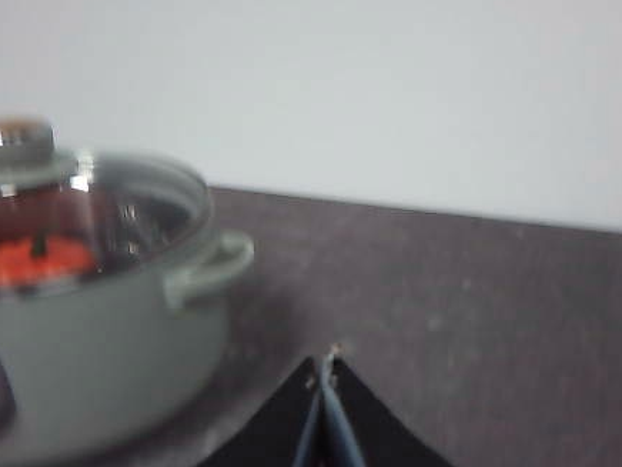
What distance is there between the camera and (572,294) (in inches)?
23.65

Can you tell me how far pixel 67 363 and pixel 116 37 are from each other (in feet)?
2.058

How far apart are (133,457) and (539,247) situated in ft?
1.577

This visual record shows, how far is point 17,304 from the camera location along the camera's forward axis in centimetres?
33.2

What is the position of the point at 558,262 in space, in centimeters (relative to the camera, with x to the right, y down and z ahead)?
(25.8, 3.0, 66.7)

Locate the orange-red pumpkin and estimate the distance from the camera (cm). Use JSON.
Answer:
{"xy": [34, 262], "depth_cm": 43.6}

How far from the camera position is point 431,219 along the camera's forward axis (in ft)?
2.571

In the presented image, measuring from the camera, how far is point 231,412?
451 millimetres

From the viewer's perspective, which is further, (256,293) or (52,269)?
(256,293)

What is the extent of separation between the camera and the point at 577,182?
749 millimetres

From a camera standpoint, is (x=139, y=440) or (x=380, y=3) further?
(x=380, y=3)

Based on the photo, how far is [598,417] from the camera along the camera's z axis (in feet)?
1.443

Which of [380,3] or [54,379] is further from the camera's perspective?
[380,3]

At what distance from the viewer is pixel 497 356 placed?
0.510m

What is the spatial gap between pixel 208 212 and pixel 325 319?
0.587ft

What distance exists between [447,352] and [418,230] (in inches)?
9.97

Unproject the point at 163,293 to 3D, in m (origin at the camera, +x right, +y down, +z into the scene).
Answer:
(-0.087, 0.035, 0.379)

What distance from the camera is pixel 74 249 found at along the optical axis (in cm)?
45.4

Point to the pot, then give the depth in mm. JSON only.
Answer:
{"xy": [40, 350], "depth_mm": 342}
